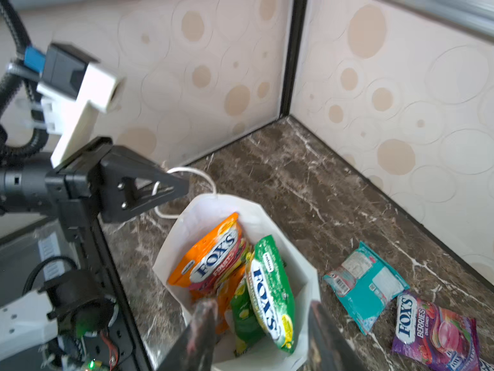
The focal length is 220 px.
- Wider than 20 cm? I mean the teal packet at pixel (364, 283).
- no
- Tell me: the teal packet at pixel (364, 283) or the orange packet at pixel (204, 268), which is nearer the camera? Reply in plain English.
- When the teal packet at pixel (364, 283) and the orange packet at pixel (204, 268) are compared by distance to the camera, the closer is the orange packet.
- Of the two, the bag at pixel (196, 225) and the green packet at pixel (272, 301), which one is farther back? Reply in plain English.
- Between the bag at pixel (196, 225) and the green packet at pixel (272, 301), the greater distance from the camera belongs to the bag.
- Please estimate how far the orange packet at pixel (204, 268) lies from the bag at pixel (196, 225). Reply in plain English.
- The distance separating the orange packet at pixel (204, 268) and the bag at pixel (196, 225) is roughly 6.3 cm.
